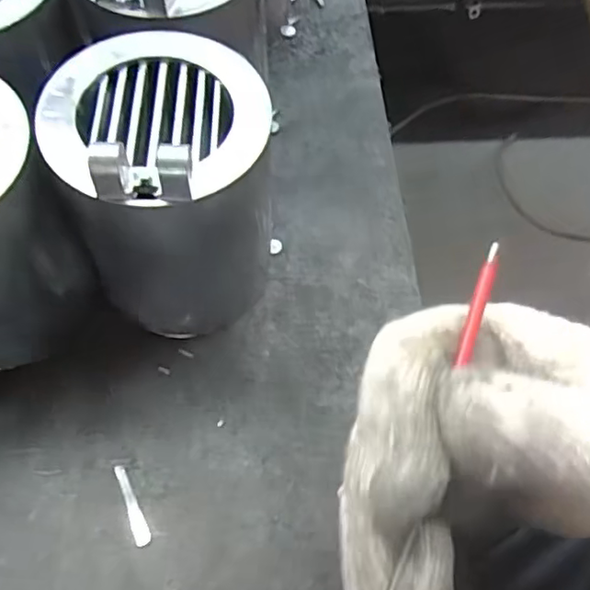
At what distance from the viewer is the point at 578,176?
123.8 centimetres

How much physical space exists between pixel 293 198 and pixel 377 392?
0.198 m

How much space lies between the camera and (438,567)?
0.547ft

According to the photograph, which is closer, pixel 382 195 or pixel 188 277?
pixel 188 277

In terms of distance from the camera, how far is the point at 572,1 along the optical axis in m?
1.283

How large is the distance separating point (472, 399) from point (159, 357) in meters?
0.182

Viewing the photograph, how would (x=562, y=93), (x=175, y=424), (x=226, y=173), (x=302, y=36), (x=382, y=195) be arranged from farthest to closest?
1. (x=562, y=93)
2. (x=302, y=36)
3. (x=382, y=195)
4. (x=175, y=424)
5. (x=226, y=173)

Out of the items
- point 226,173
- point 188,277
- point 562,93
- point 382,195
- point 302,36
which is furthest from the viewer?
point 562,93

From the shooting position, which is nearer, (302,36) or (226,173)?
(226,173)

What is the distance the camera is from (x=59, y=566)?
258 millimetres

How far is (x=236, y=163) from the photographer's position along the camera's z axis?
0.230 m

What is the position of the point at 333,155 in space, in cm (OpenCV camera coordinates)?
(2.3, -8.4, 37.1)

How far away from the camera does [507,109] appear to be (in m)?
1.315

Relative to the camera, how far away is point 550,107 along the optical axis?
1322 millimetres

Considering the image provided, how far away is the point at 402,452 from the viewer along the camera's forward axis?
16.0cm

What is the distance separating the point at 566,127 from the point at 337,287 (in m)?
1.183

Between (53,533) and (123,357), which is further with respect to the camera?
(123,357)

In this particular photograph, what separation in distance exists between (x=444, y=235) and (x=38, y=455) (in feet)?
3.281

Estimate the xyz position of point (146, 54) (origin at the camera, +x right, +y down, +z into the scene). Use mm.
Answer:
(-60, -98, 249)

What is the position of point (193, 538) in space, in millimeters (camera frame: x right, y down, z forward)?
(-44, 105, 265)

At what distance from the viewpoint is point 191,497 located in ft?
0.898

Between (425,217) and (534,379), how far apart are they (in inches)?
39.26

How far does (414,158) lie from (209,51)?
3.315 feet
